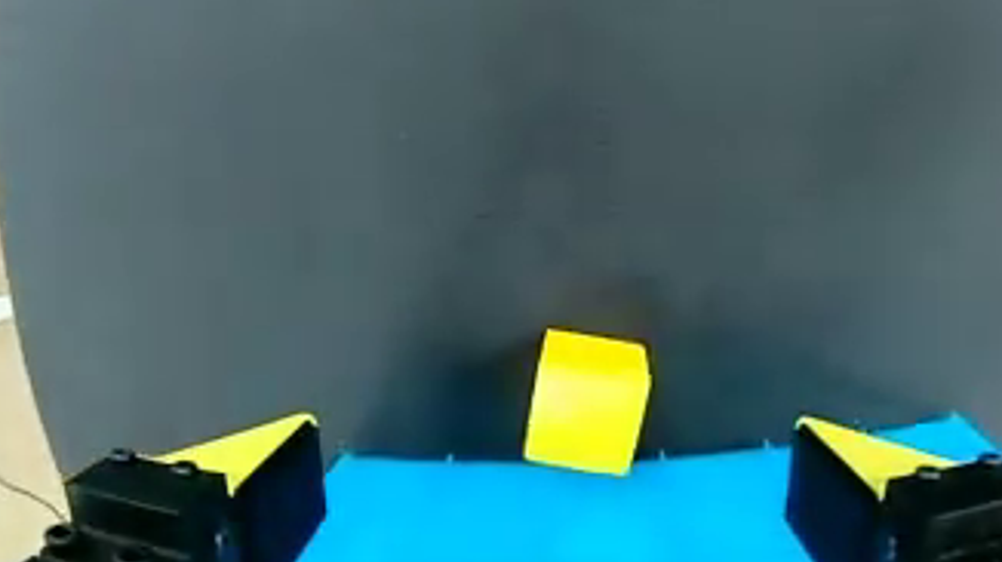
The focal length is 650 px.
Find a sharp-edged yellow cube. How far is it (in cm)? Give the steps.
Pixel: (594, 379)
Opposite edges: (532, 393), (641, 411)
Span in pixels = √((641 − 532)² + (411 − 393)²) = 110 px
Actual span ≈ 3.0 cm
Distance from the camera = focal length × actual span ÷ span in pixels = 650 × 3.0 ÷ 110 = 17.7 cm
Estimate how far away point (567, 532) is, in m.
0.15
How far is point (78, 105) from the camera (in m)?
0.20
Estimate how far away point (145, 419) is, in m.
0.21
